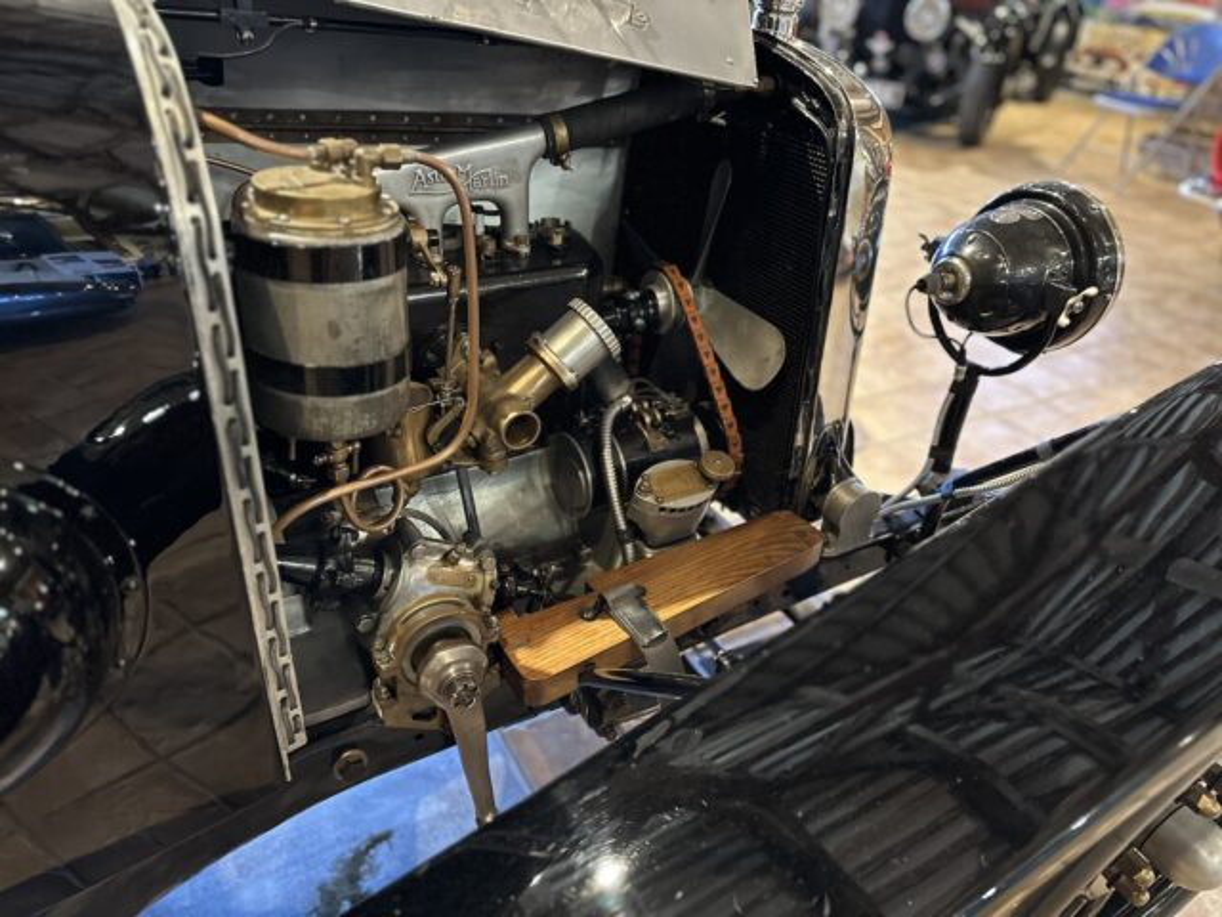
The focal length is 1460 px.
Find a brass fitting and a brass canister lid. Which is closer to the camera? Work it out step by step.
Brass fitting: at (541, 379), depth ≈ 133.3 cm
Brass canister lid: at (317, 205), depth ≈ 103.2 cm
Depths: 103.2 < 133.3
Answer: brass canister lid
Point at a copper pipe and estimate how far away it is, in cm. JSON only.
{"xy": [470, 363], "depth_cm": 122.1}
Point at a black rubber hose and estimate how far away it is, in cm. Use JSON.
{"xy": [623, 115], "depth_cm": 144.2}
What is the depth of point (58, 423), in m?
1.013
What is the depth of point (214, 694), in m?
1.123
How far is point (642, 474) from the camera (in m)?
1.478
